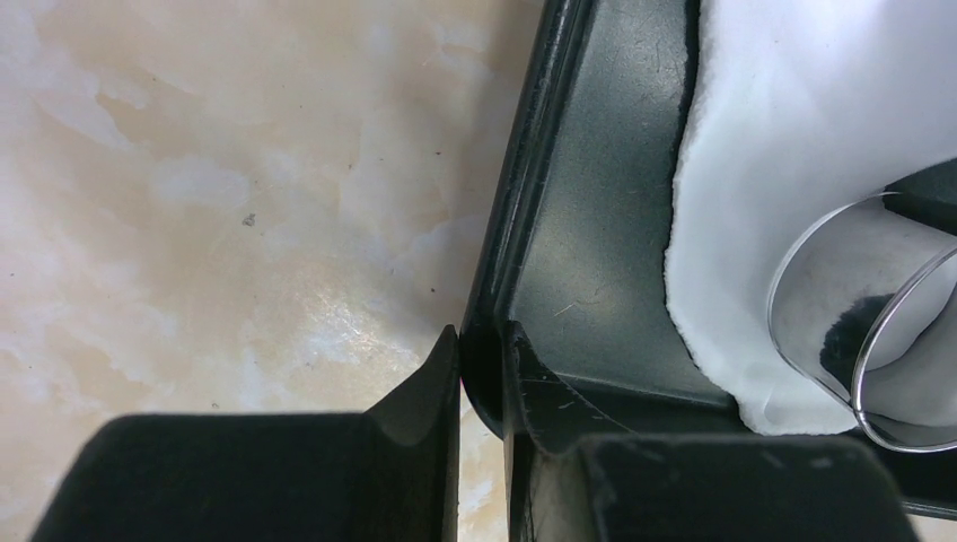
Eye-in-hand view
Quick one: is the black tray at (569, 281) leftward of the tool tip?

no

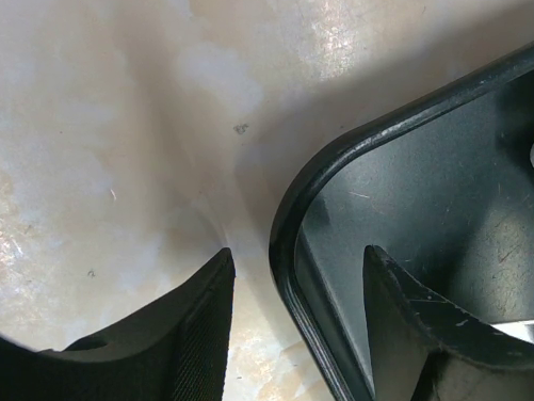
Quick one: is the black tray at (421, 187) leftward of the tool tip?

no

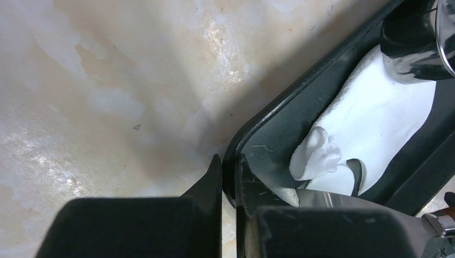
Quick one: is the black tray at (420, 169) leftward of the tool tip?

no

